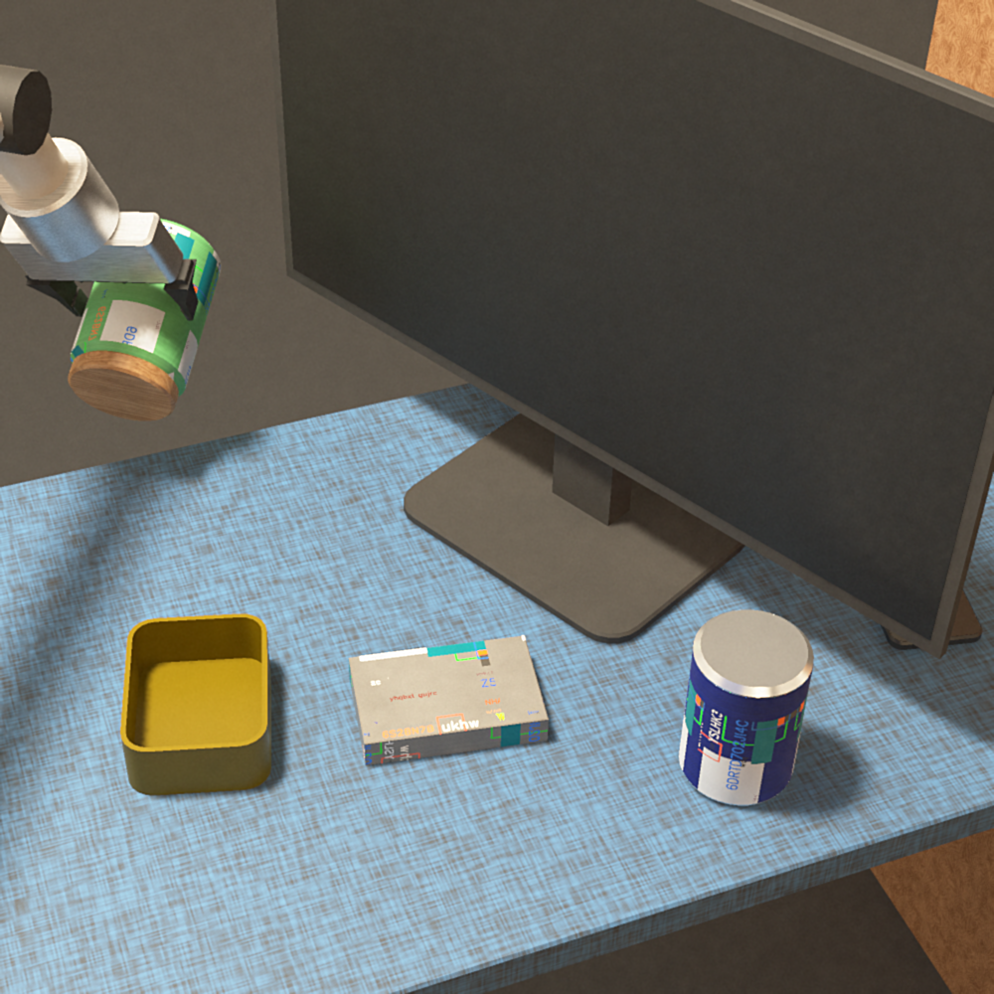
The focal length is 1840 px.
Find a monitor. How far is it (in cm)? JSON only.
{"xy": [662, 287], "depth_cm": 117.7}
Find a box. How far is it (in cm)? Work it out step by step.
Pixel: (446, 700)
Edges: (356, 711), (538, 686)
Span in the image = sqrt((538 - 356)**2 + (711 - 686)**2) = 184 px
True span ~ 12.1 cm
Depth = focal length * true span / span in the image = 1840 * 12.1 / 184 = 121.0 cm
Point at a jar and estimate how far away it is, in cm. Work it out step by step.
Pixel: (142, 339)
Edges: (89, 300), (200, 338)
Span in the image = sqrt((200 - 89)**2 + (338 - 300)**2) = 117 px
True span ~ 8.4 cm
Depth = focal length * true span / span in the image = 1840 * 8.4 / 117 = 132.1 cm
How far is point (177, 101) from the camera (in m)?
3.075
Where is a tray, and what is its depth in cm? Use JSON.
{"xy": [197, 705], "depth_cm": 122.8}
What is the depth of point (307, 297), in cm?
266.3
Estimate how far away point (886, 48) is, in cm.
326.3
